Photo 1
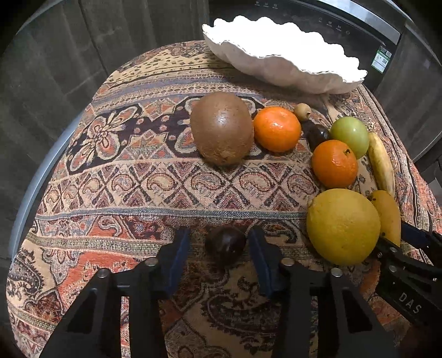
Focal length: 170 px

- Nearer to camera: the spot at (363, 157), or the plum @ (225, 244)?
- the plum @ (225, 244)
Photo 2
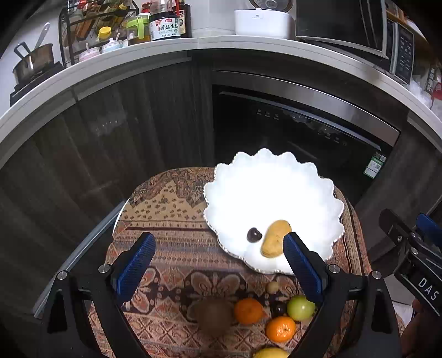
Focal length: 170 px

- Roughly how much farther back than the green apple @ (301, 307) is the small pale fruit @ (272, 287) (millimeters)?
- ~48 mm
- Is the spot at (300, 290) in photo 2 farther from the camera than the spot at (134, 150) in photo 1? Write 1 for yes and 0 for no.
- 1
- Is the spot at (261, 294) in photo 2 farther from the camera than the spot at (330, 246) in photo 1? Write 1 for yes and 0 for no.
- 1
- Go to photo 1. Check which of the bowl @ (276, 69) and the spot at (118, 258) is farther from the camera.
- the bowl @ (276, 69)
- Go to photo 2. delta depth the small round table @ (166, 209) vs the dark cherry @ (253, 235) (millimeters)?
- ~70 mm
